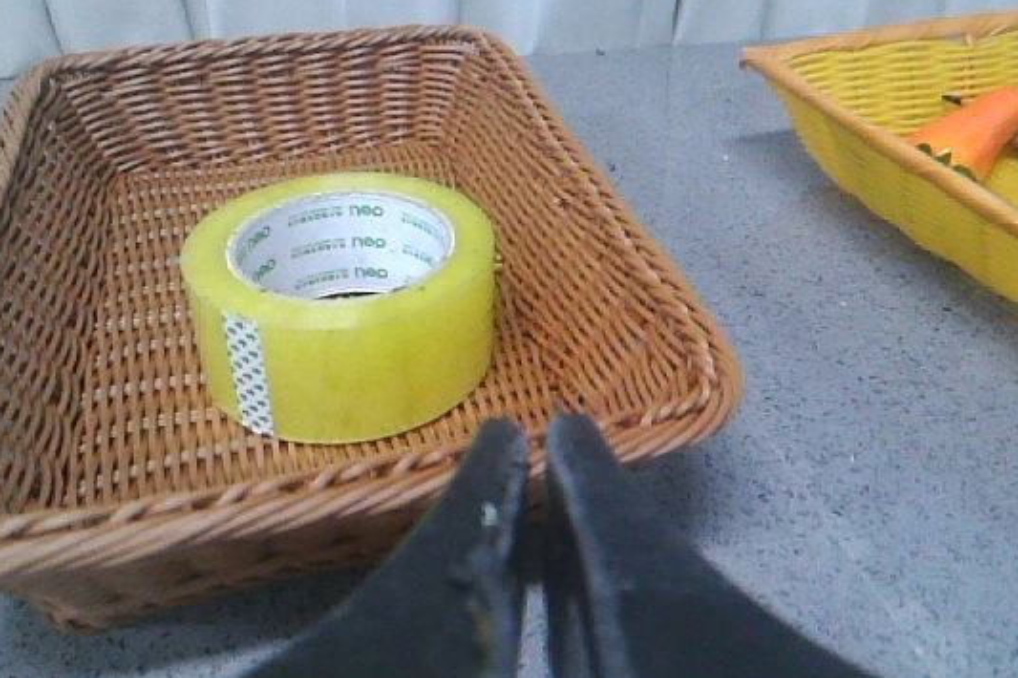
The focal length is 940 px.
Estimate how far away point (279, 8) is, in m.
0.641
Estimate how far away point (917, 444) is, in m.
0.357
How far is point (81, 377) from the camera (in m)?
0.352
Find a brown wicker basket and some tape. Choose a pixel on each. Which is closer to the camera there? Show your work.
Brown wicker basket: at (37, 203), depth ≈ 39.2 cm
Tape: at (342, 306), depth ≈ 30.6 cm
Comparison: 30.6 < 39.2
Answer: tape
